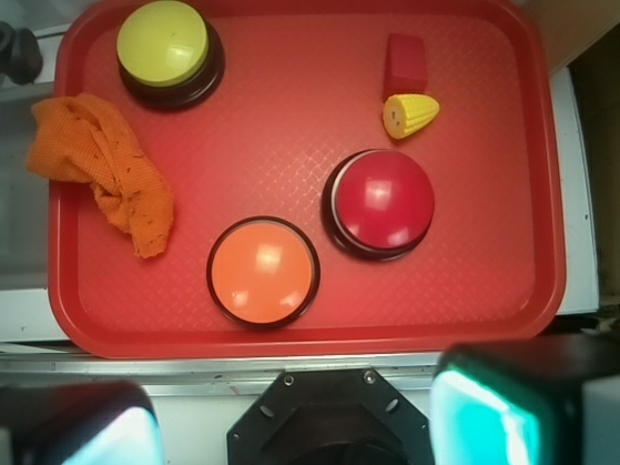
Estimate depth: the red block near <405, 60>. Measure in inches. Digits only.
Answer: 10.9
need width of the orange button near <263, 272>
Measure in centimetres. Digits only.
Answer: 7.9
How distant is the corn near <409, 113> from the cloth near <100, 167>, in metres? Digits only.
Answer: 0.218
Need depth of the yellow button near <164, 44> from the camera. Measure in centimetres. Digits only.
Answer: 26.1
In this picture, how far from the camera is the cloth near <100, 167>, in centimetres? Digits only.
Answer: 23.3
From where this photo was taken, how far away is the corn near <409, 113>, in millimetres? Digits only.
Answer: 263
